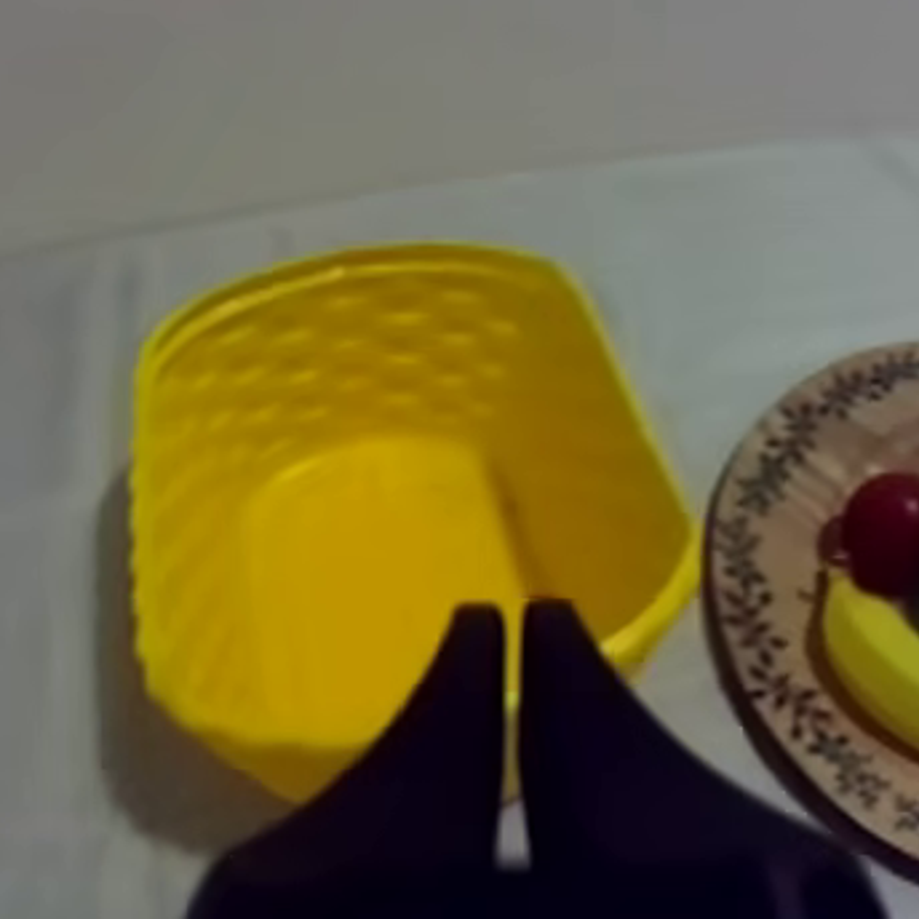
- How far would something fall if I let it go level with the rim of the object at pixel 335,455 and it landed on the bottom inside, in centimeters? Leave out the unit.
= 10.7
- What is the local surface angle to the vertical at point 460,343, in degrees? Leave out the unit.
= 8
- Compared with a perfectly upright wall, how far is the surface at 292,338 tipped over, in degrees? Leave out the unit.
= 5
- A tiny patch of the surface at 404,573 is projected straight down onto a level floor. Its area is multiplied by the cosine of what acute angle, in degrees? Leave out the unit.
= 2
